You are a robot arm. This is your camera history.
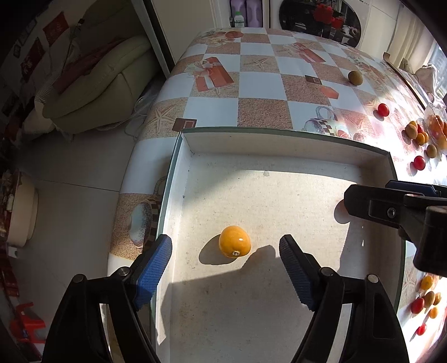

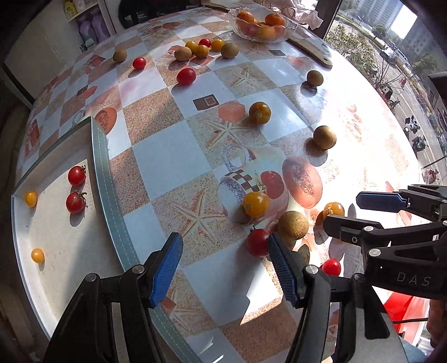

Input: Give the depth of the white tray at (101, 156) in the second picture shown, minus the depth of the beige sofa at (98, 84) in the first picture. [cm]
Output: -41.3 centimeters.
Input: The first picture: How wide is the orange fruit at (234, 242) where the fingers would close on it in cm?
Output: About 2.3 centimeters.
